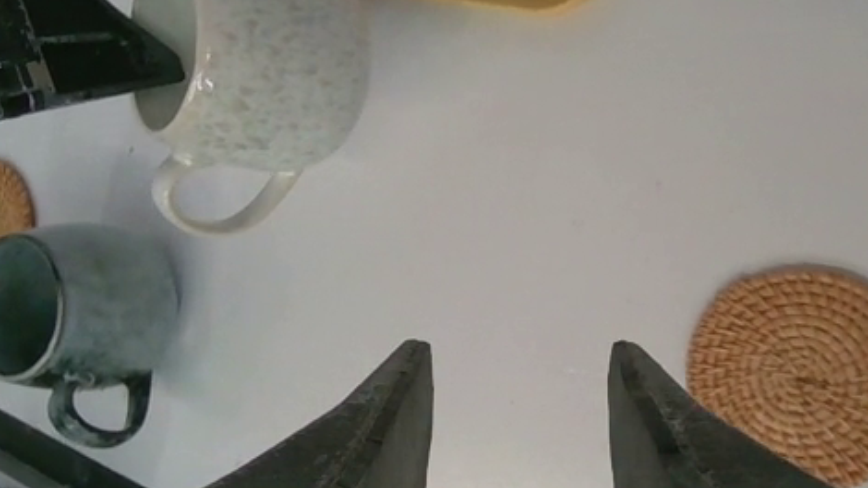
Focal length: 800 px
Question: Estimate the straight-line distance from the gripper tips to the speckled white mug located at <248, 6>.
Options: 22.5 cm | 38.7 cm
Answer: 22.5 cm

Question: How much lateral travel brings the tool tip in line with the grey mug located at <74, 296>?
Options: left: 23.6 cm | right: 23.6 cm
Answer: left: 23.6 cm

Question: Can you confirm the bare cork coaster located at <802, 357> lies to the right of the end effector?
Options: Yes | No
Answer: Yes

Question: How far ahead, along the approach direction, is the grey mug located at <74, 296> from the gripper fingers?
Options: 16.6 cm | 3.8 cm | 8.0 cm | 34.6 cm
Answer: 16.6 cm

